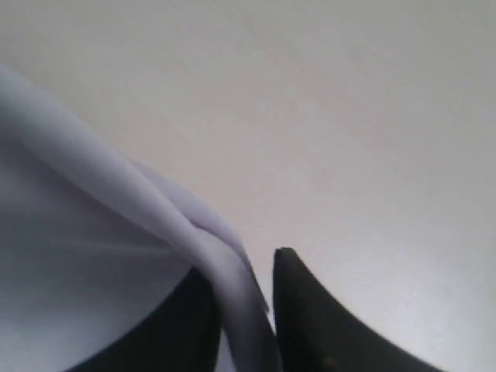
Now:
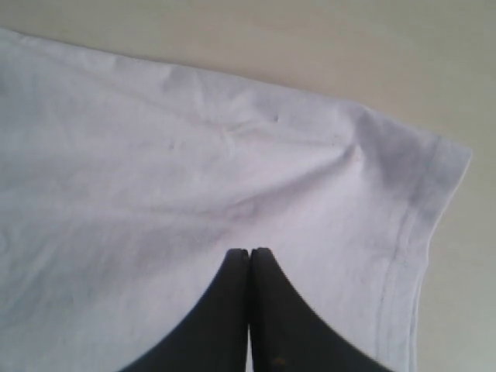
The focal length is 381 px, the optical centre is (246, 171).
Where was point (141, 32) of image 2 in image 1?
out of view
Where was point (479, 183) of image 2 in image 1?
[374, 145]
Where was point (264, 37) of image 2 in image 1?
out of view
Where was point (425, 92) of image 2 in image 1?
[333, 18]
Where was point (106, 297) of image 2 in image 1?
out of view
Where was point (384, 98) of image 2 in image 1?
[284, 14]
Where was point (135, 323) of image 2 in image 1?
out of view
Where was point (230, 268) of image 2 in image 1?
on the gripper
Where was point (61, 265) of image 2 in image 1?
out of view
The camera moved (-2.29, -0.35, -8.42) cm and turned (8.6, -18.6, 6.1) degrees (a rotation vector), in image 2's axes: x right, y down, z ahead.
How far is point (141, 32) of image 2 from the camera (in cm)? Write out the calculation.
In image 1: out of view, so can't triangulate
Estimated depth ≈ 26.0 cm
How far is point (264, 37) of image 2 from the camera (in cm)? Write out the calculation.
In image 1: out of view, so can't triangulate
Estimated depth ≈ 27.3 cm
